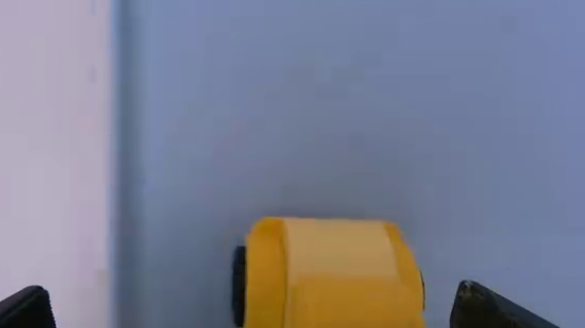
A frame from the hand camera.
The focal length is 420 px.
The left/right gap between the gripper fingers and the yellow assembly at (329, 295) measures 2.0 centimetres right.
